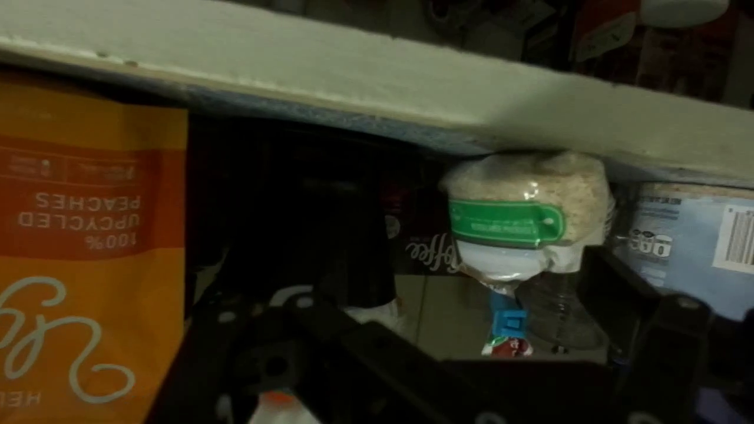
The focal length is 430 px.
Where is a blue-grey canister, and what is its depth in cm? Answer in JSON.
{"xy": [694, 241], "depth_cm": 22.6}
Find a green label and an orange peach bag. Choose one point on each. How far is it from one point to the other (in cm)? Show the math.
Green label: at (507, 224), depth ≈ 18.5 cm
Orange peach bag: at (88, 253), depth ≈ 16.5 cm
Difference across the image ≈ 16.6 cm
Depth difference = 18.5 − 16.5 = 2.0 cm
Straight-line distance = √(difference across the image² + depth difference²) = √(16.6² + 2.0²) = 16.7 cm
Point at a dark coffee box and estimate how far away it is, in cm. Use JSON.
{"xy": [425, 253], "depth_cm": 31.3}
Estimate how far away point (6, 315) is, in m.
0.16
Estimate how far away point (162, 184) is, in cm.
18.1
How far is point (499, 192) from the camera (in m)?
0.18
